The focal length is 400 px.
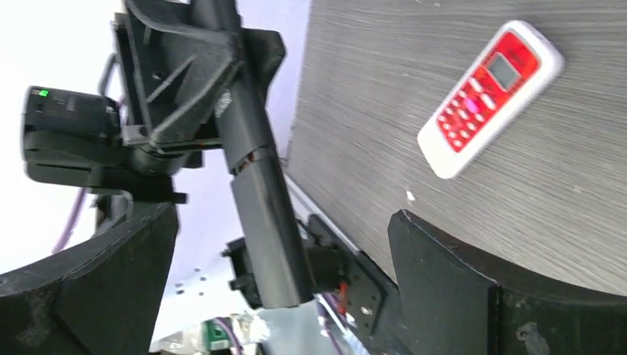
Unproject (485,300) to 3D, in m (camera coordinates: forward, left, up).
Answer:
(0.080, -0.034, -0.024)

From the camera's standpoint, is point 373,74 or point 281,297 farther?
point 373,74

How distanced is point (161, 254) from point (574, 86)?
10.88 inches

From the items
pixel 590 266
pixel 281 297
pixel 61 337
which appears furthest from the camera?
pixel 590 266

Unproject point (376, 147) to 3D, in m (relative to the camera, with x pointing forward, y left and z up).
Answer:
(0.470, -0.073, 0.036)

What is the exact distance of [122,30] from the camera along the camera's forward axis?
9.17 inches

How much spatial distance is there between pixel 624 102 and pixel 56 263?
29.7cm

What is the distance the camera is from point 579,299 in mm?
65

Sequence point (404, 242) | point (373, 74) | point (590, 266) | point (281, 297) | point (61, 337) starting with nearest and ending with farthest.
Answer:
point (61, 337)
point (404, 242)
point (281, 297)
point (590, 266)
point (373, 74)

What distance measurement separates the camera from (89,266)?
0.08 metres

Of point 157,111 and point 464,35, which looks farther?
point 464,35

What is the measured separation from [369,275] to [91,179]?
0.32 meters

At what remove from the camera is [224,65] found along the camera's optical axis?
16.4cm

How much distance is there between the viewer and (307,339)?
648 millimetres

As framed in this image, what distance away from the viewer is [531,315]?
65 mm

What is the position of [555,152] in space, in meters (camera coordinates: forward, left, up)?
(0.280, -0.166, 0.017)

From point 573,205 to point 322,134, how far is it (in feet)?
1.20

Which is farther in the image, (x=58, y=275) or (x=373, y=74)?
(x=373, y=74)

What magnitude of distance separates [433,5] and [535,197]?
7.98 inches

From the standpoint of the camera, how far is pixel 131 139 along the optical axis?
210mm

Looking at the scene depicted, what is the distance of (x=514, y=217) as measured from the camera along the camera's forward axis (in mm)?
310

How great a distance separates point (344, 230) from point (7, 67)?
53.6 centimetres

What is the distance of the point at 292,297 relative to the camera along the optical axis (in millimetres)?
158
